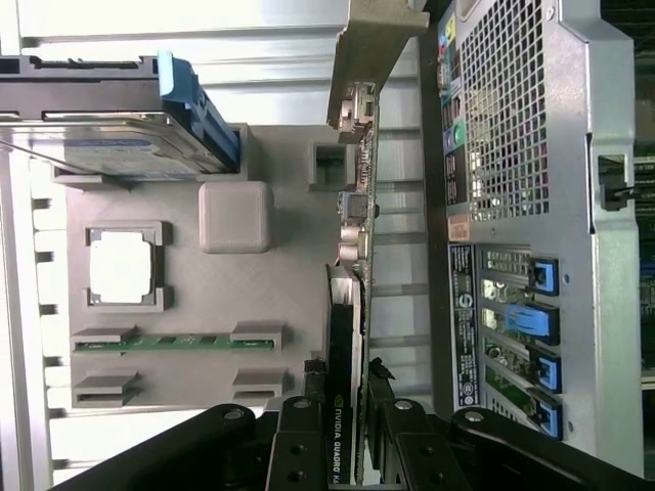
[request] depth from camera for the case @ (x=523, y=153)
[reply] Around 7.4 inches
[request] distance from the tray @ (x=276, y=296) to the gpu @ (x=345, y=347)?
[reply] Around 6.9 inches
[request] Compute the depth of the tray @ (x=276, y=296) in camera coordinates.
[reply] Around 12.1 inches
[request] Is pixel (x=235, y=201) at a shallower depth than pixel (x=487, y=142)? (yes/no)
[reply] Yes
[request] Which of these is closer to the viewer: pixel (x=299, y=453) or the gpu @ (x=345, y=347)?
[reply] Pixel (x=299, y=453)
